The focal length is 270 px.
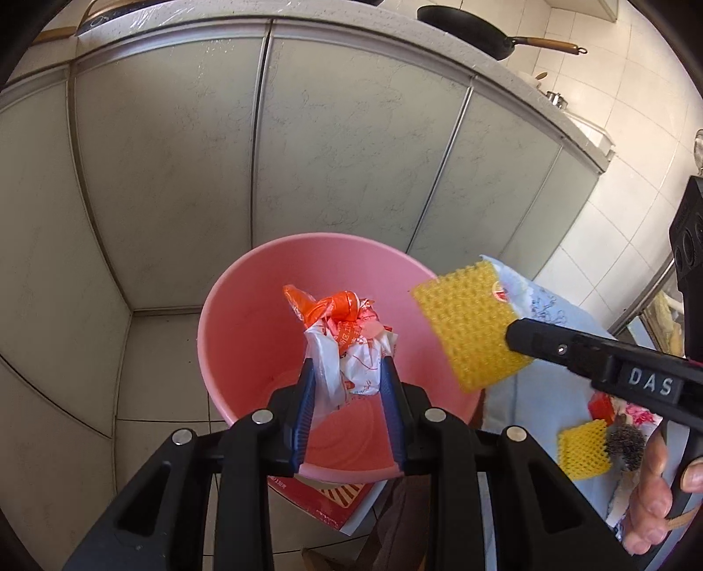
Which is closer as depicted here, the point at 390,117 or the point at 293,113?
the point at 293,113

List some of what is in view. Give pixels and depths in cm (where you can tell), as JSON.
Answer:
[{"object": "pink plastic bin", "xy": [246, 316], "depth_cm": 23.5}, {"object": "net", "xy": [465, 325]}, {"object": "red box", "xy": [325, 501], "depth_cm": 28.0}, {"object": "wok", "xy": [470, 31]}]

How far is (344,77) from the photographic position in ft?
1.12

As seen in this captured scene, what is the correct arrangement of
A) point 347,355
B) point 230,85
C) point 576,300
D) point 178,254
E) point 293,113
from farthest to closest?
point 576,300 → point 178,254 → point 293,113 → point 230,85 → point 347,355

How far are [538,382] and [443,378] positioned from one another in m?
0.10

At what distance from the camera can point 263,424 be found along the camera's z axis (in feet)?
0.23

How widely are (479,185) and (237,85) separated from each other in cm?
57.6

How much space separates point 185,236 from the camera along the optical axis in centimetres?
48.7

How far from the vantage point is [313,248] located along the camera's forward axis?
0.26 meters

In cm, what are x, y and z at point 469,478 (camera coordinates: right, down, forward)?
(2.8, 4.2, 4.8)

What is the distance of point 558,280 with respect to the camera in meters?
0.91

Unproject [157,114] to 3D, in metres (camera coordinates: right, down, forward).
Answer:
(-0.320, -0.306, 0.286)

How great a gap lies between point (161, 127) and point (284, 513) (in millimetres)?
716

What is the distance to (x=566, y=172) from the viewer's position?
1.925 feet

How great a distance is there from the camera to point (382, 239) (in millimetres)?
646

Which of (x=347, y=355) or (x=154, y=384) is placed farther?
(x=154, y=384)

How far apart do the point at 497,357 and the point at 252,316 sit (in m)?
0.21

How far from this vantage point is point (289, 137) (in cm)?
40.6
